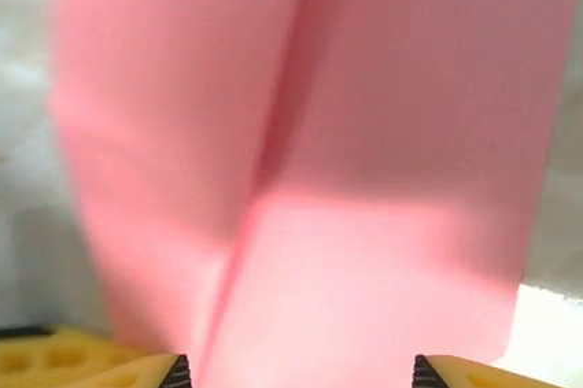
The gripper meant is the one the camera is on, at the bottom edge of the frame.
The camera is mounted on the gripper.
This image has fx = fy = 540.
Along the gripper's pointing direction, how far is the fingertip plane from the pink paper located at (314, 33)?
3.8 centimeters forward.
